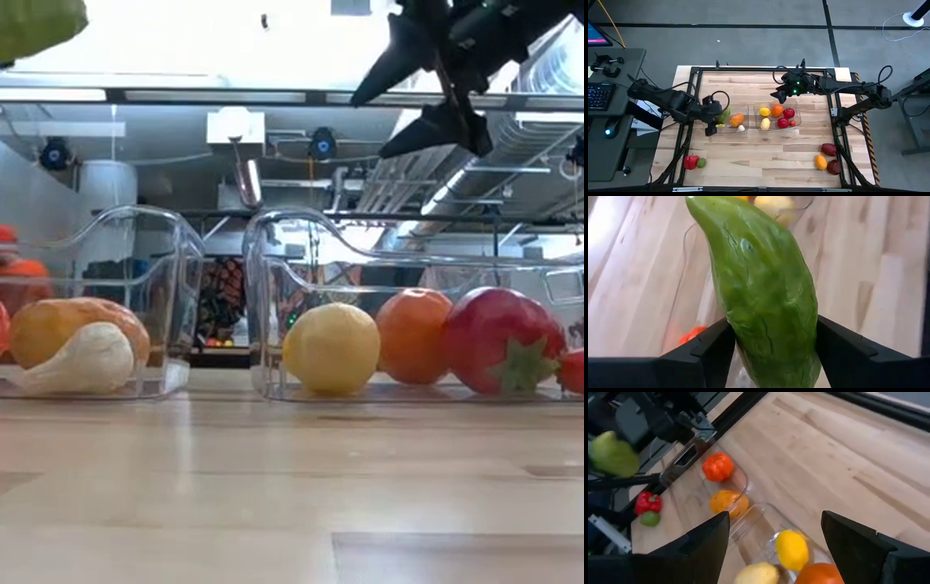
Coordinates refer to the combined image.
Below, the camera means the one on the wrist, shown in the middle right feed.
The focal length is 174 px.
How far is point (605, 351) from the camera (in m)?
0.308
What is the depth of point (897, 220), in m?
0.378
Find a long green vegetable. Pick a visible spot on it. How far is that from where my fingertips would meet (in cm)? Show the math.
Where the fingertips would meet: at (775, 324), depth ≈ 11.0 cm
Long green vegetable: at (764, 297), depth ≈ 7.6 cm
Ahead = object depth - fingertip depth = 7.6 - 11.0 = -3.4 cm
Right of the fingertips ≈ -0.8 cm
Down from the fingertips ≈ -1.7 cm
Distance = sqrt(ahead^2 + right^2 + down^2) = sqrt((-3.4)^2 + (-0.8)^2 + (-1.7)^2) = 3.9 cm
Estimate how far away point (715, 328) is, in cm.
8.3
